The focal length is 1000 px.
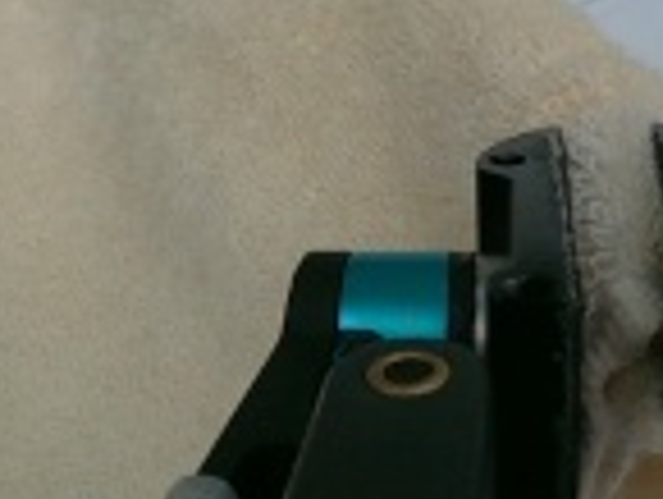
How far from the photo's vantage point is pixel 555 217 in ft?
0.292

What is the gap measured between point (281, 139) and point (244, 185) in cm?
1.1

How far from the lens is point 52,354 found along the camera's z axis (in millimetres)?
191

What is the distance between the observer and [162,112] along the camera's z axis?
20.6cm

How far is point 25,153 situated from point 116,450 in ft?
0.232

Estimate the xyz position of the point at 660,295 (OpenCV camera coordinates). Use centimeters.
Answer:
(3.4, 0.5, 9.9)

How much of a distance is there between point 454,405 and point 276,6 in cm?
14.4

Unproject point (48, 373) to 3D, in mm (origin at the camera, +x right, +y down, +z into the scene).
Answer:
(-49, 21, 190)

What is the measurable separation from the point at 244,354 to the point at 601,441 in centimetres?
8.8

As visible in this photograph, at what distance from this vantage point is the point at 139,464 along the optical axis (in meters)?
0.176

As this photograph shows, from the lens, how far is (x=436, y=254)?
8.8 centimetres

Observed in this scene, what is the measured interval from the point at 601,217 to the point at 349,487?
5.9cm

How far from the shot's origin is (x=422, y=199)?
0.169 m

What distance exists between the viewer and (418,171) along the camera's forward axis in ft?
0.560

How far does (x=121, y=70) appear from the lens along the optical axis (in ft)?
0.709

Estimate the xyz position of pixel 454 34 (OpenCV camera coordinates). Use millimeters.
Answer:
(22, -38, 172)

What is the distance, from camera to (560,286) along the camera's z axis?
80 millimetres
